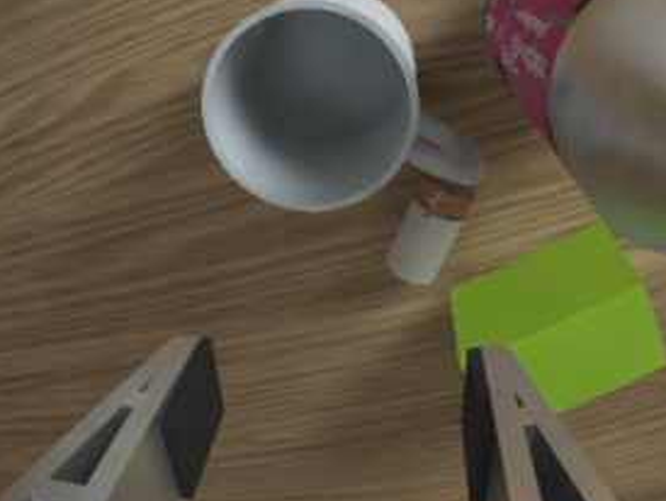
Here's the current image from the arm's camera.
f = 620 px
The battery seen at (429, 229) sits 28.3 cm from the camera.
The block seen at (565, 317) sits 25.6 cm from the camera.
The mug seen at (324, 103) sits 28.1 cm from the camera.
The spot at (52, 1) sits 27.2 cm from the camera.
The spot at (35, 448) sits 42.8 cm from the camera.
